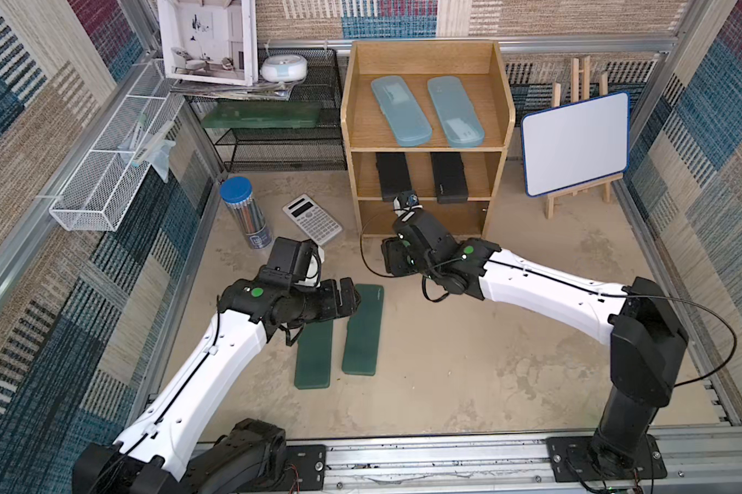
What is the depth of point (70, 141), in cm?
72.1
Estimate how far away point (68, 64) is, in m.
0.720
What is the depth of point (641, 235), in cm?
110.7
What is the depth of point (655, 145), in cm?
109.2
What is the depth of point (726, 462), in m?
0.755
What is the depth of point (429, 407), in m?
0.824
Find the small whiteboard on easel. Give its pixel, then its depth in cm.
(565, 147), 100.5 cm
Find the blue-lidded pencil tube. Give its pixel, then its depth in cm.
(237, 192), 90.9 cm
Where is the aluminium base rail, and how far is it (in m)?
(714, 475), 0.751 m
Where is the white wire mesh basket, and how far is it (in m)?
(98, 194), 0.719 m
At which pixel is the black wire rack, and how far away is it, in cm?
(238, 148), 118.3 cm
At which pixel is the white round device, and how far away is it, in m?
(279, 67), 0.885 m
